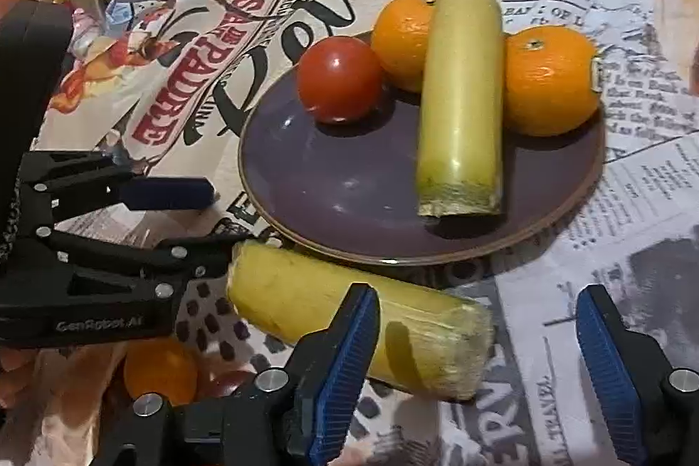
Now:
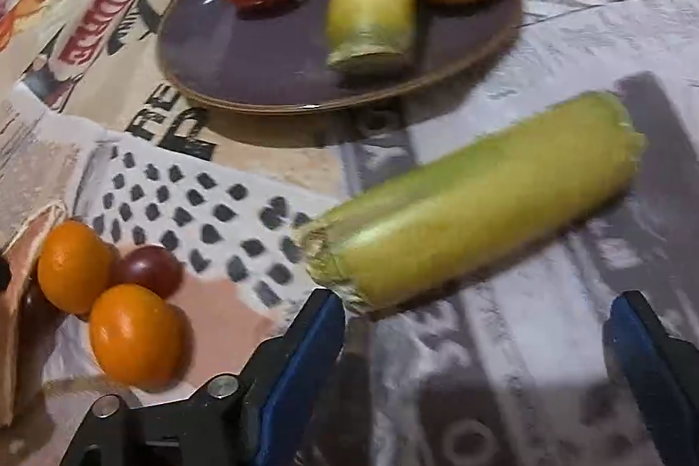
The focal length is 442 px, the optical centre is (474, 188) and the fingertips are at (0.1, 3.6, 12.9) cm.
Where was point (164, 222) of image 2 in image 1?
[255, 345]
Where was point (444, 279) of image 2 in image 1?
[523, 432]
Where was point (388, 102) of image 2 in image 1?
[478, 257]
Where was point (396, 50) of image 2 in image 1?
[487, 210]
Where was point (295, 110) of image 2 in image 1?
[385, 262]
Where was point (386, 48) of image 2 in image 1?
[478, 209]
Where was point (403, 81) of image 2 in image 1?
[494, 237]
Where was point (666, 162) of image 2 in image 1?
out of view
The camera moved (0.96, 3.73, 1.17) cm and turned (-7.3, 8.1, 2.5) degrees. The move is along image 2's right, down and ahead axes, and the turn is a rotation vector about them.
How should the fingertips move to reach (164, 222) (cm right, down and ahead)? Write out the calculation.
Same point in image 1: (255, 345)
Lens distortion: too large to triangulate
Depth: about 14.7 cm
Right of the camera: about -12.6 cm
Down from the camera: about 1.4 cm
Offset = (right, down, depth) - fingertips = (-12.6, 1.4, 14.7) - (0.1, 3.6, 12.9) = (-12.7, -2.2, 1.8) cm
Between the fingers? no
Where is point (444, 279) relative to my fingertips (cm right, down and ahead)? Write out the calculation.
Same point in image 1: (523, 432)
Lens distortion: too large to triangulate
Depth: about 12.9 cm
Right of the camera = (x - centre x) * depth / focal length = (444 - 474) * 12.9 / 442 = -0.9 cm
Down from the camera = (y - centre y) * depth / focal length = (279 - 188) * 12.9 / 442 = 2.7 cm
Offset = (right, down, depth) - fingertips = (-0.9, 2.7, 12.9) - (0.1, 3.6, 12.9) = (-1.0, -0.9, 0.0) cm
Between the fingers? yes
